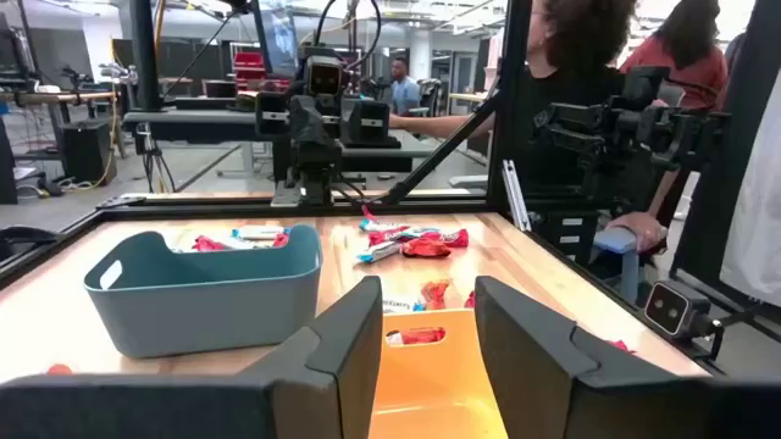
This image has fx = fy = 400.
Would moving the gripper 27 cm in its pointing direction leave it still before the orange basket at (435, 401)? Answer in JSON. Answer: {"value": false}
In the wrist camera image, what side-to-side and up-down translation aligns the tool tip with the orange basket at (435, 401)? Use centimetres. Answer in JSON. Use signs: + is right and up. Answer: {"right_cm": 2.2, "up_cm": -18.3}
